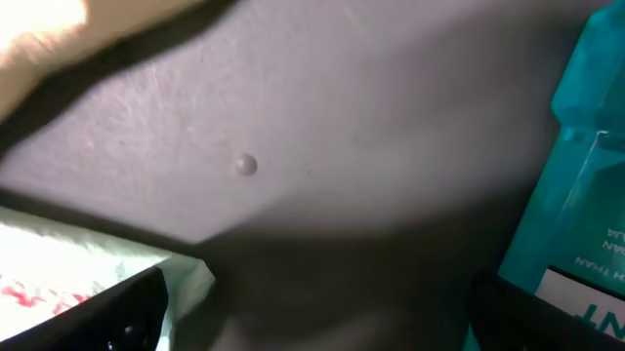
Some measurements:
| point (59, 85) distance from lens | 86 mm |
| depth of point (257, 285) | 103 mm |
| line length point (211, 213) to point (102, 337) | 40 mm |
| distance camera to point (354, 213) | 97 mm |
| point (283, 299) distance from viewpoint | 104 mm |
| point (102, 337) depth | 68 mm |
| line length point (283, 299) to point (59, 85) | 91 mm |
